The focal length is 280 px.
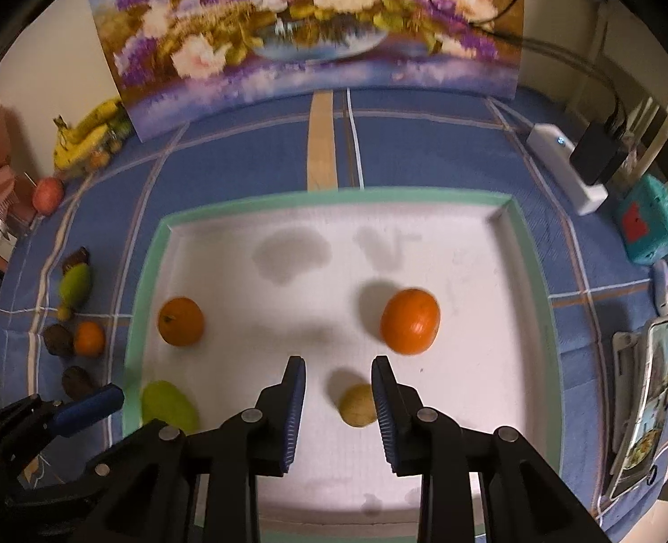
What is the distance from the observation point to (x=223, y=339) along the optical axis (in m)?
0.177

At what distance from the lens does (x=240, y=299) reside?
0.620 feet

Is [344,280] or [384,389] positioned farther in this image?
[344,280]

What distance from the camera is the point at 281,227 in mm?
211

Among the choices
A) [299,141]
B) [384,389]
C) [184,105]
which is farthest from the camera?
[184,105]

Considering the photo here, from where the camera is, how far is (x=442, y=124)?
256 mm

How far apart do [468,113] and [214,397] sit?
15.44 inches

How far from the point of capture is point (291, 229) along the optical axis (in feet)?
0.688

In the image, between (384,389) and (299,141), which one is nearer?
(384,389)

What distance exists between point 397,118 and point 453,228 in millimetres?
151

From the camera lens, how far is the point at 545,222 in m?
0.190

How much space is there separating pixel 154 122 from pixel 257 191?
27.6 centimetres

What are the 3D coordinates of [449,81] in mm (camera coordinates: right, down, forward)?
(153, -261, 282)

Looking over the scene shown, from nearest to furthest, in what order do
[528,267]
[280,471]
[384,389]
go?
[280,471]
[384,389]
[528,267]

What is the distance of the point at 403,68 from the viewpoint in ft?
0.901

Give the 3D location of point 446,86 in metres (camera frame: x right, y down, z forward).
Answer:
(0.151, -0.256, 0.288)

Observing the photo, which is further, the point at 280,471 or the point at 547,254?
the point at 547,254

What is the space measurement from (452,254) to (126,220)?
33.5 cm

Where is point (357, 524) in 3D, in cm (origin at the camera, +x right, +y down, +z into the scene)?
(1.5, 15.7, 11.6)

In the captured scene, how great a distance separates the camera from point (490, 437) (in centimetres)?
6.2

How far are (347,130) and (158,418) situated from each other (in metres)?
0.293

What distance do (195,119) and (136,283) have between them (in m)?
0.259

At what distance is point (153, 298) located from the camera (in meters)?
0.185
